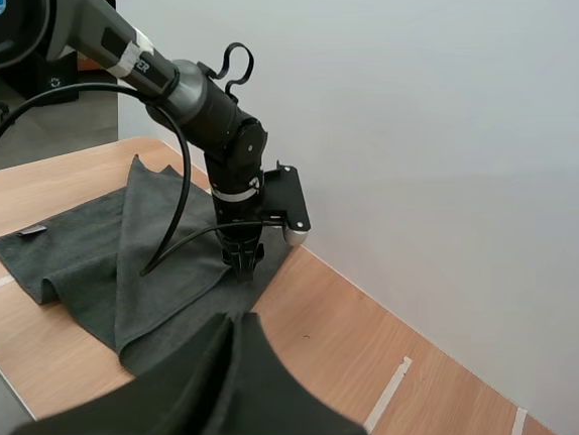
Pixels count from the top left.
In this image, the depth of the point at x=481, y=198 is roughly 48.0 centimetres.
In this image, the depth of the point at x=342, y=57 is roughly 51.5 centimetres.
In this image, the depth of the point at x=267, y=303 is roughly 57.2 centimetres.
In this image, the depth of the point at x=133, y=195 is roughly 65.4 centimetres.
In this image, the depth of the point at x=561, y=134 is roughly 40.9 centimetres.
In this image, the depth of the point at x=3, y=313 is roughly 44.1 centimetres.
